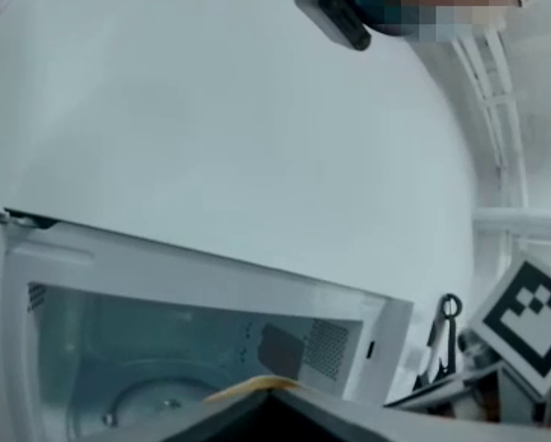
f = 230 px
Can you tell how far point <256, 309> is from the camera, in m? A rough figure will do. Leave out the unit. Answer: 0.16
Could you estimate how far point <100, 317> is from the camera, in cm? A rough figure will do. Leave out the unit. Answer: 27
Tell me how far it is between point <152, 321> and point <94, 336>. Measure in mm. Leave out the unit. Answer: 96
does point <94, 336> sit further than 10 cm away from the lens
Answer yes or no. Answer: Yes
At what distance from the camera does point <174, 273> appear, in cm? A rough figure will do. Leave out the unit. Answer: 13
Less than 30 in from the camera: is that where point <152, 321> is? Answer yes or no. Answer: Yes
